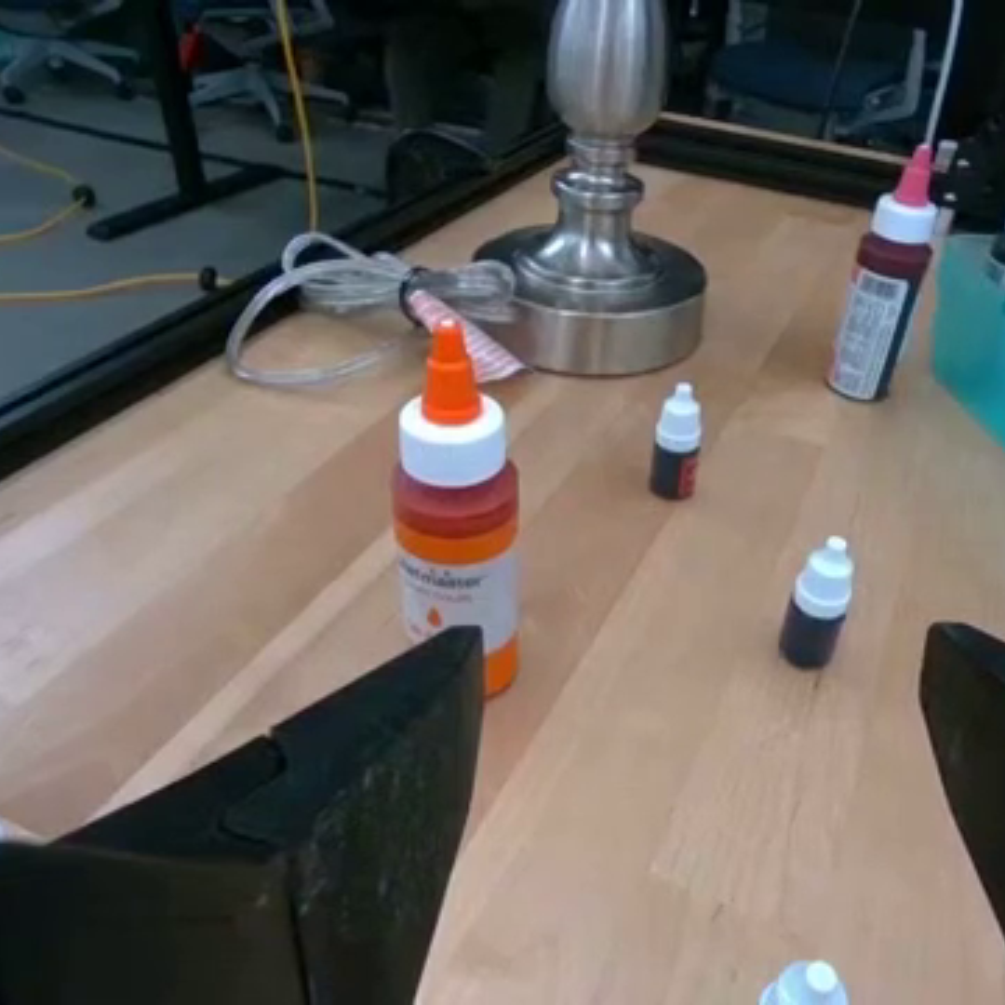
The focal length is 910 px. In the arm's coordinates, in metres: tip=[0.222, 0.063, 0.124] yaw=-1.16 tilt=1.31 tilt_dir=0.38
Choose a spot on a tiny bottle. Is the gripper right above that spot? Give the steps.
Tiny bottle: pixel (682, 414)
Going straight down, the gripper lands: below the image
Gap right in the image ≈ 0.021 m
Gap up in the image ≈ 0.238 m
Image right, in the arm's axes = (cos(yaw), sin(yaw)) = (cos(-1.16), sin(-1.16)) = (0.399, -0.917)
Image up, in the arm's axes = (-sin(yaw), cos(yaw)) = (0.917, 0.399)
Move = gap right × image right + gap up × image up = 0.021 × (0.399, -0.917) + 0.238 × (0.917, 0.399) = (0.227, 0.076) m
Target = tip + move = (0.222, 0.063) + (0.227, 0.076) = (0.449, 0.139) m
Distance to move = √(0.227² + 0.076²) = 0.239 m
Lined up (within 0.02 m)? 0.239 ≥ 0.02, so no
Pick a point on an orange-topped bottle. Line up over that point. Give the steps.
Orange-topped bottle: pixel (450, 475)
Going straight down, the gripper lands: below the image
Gap right in the image ≈ -0.051 m
Gap up in the image ≈ 0.118 m
Image right, in the arm's axes = (cos(yaw), sin(yaw)) = (cos(-1.16), sin(-1.16)) = (0.399, -0.917)
Image up, in the arm's axes = (-sin(yaw), cos(yaw)) = (0.917, 0.399)
Move = gap right × image right + gap up × image up = -0.051 × (0.399, -0.917) + 0.118 × (0.917, 0.399) = (0.088, 0.094) m
Target = tip + move = (0.222, 0.063) + (0.088, 0.094) = (0.310, 0.157) m
Distance to move = √(0.088² + 0.094²) = 0.129 m
Lined up before the move (within 0.02 m)? 0.129 ≥ 0.02, so no
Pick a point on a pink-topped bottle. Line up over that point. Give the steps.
Pink-topped bottle: pixel (897, 241)
Going straight down, the gripper lands: below the image
Gap right in the image ≈ 0.116 m
Gap up in the image ≈ 0.326 m
Image right, in the arm's axes = (cos(yaw), sin(yaw)) = (cos(-1.16), sin(-1.16)) = (0.399, -0.917)
Image up, in the arm's axes = (-sin(yaw), cos(yaw)) = (0.917, 0.399)
Move = gap right × image right + gap up × image up = 0.116 × (0.399, -0.917) + 0.326 × (0.917, 0.399) = (0.345, 0.024) m
Target = tip + move = (0.222, 0.063) + (0.345, 0.024) = (0.567, 0.087) m
Distance to move = √(0.345² + 0.024²) = 0.346 m
Lined up before the move (within 0.02 m)? 0.346 ≥ 0.02, so no
